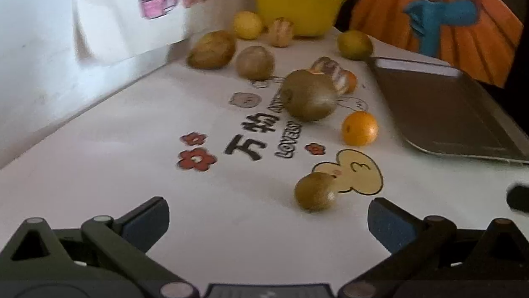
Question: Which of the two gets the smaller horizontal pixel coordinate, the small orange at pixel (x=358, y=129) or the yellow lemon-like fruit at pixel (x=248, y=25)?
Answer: the yellow lemon-like fruit

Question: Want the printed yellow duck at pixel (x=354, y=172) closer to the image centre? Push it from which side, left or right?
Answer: right

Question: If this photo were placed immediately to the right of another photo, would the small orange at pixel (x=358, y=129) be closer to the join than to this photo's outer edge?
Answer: no

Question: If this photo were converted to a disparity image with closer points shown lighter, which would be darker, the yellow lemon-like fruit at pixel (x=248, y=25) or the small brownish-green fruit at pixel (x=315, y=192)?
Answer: the yellow lemon-like fruit

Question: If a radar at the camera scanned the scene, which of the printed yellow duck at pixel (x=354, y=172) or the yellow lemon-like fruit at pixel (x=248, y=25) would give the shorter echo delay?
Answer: the printed yellow duck

